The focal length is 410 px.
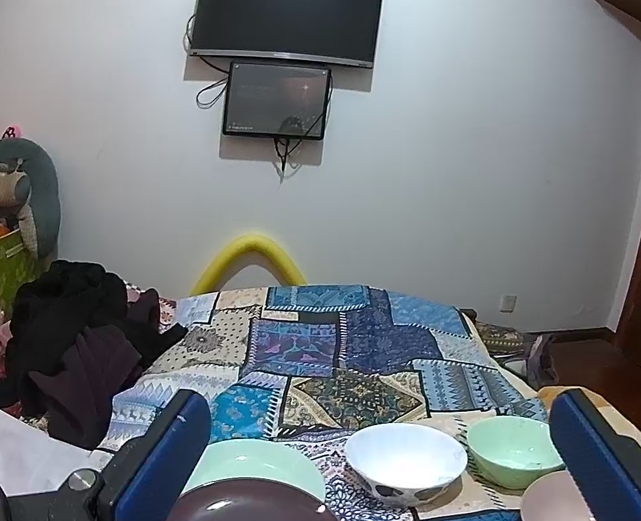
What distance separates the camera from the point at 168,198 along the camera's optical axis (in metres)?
1.570

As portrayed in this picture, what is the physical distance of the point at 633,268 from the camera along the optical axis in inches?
74.03

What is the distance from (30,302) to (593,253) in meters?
2.438

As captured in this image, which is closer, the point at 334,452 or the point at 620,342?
the point at 334,452

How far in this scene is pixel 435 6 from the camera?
4.794 feet

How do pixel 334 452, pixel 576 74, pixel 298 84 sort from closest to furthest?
pixel 334 452 → pixel 298 84 → pixel 576 74

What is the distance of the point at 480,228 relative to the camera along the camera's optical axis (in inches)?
69.79

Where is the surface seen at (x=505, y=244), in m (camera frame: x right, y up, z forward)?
(0.876, 0.084, 1.813)

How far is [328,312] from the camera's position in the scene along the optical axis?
95.3cm

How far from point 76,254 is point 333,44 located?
136.2 cm

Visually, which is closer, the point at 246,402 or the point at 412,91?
the point at 246,402

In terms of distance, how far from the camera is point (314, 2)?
1.356 meters

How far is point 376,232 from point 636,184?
5.272 feet

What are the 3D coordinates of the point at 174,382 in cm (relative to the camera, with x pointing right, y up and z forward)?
(-26.1, -20.9, 66.8)

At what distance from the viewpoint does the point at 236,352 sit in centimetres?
82.5

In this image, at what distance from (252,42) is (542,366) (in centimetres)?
176.0

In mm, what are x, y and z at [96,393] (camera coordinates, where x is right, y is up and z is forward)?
(-400, -223, 615)

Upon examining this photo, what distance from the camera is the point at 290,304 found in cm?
97.9

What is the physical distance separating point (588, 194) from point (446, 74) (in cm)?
100.8

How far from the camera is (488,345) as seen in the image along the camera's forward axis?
157.4 centimetres

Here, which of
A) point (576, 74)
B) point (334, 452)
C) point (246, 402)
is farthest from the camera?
point (576, 74)

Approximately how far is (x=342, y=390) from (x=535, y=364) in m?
1.224

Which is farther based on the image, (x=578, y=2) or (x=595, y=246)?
(x=595, y=246)
